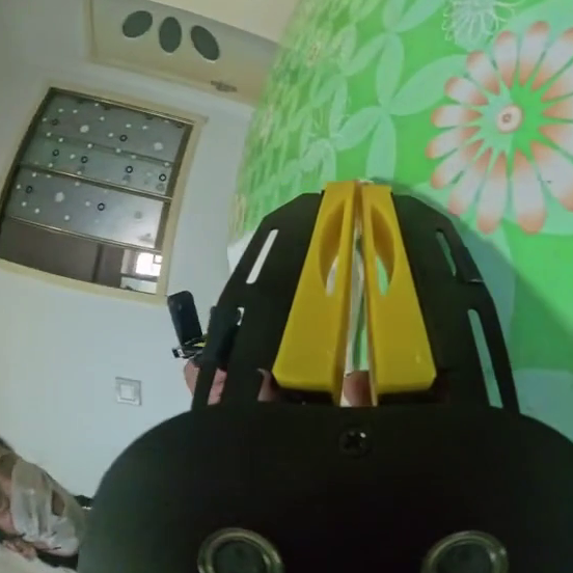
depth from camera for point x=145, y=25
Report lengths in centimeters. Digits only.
138.5

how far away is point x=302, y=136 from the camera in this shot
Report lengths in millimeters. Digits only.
312

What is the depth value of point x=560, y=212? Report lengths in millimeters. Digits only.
65

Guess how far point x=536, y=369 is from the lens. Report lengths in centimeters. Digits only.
7.4

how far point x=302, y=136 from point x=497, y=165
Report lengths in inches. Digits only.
10.5

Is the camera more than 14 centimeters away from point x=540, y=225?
no

